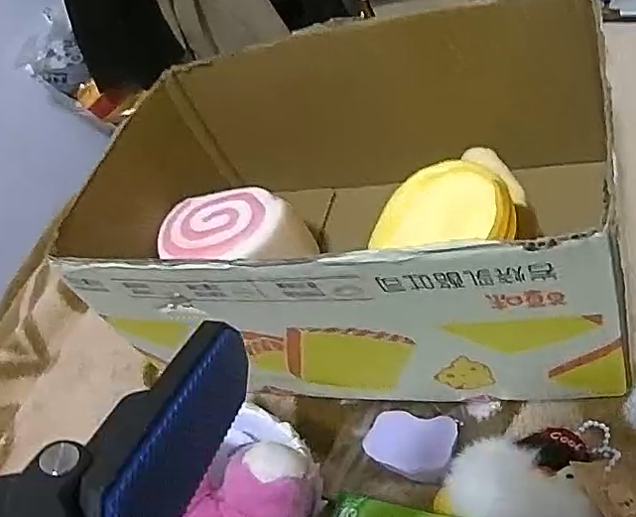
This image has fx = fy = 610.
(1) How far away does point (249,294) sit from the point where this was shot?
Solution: Approximately 0.221 meters.
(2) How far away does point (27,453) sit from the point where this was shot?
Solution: Approximately 0.370 meters.
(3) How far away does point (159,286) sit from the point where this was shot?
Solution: Approximately 0.239 meters.
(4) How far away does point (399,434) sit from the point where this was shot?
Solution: Approximately 0.258 meters.
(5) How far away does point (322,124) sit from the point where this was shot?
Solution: Approximately 0.340 meters.
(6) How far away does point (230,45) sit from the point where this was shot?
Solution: Approximately 1.170 meters.
